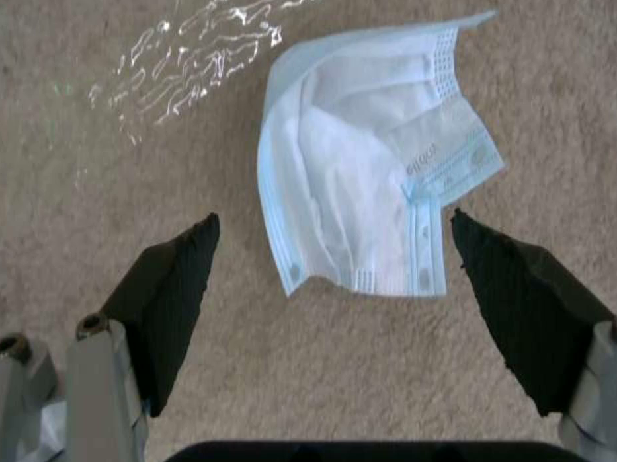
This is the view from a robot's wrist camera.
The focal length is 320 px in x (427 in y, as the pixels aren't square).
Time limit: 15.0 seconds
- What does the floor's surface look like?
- It has a mottled, speckled brown-grey texture.
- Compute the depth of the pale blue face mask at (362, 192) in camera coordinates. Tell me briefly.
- 14.5 cm from the camera.
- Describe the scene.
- A crumpled, partly folded white and pale blue disposable face mask lies on a speckled brown-grey surface. Black gripper fingers with grey mounts reach in from both sides, and shiny, wrinkled clear material catches the light at the upper left.
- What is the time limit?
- The time limit is 15.0 seconds.
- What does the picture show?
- It shows a crumpled disposable face mask lying on a brownish surface between the black fingers of a gripper.
